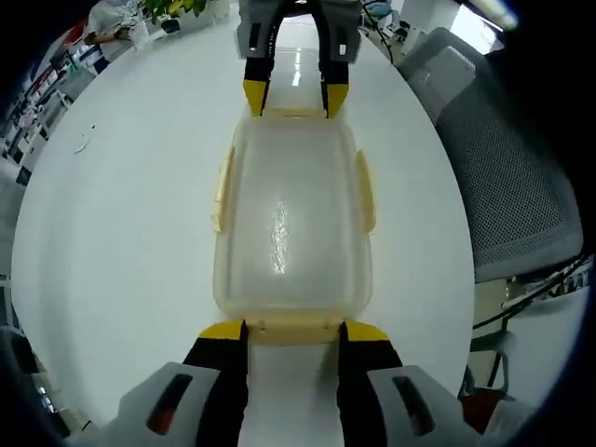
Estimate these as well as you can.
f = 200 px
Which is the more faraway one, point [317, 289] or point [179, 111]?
point [179, 111]
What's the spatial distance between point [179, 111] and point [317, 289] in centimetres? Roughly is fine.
26
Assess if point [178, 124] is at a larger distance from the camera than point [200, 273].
Yes
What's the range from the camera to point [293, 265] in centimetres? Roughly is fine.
14
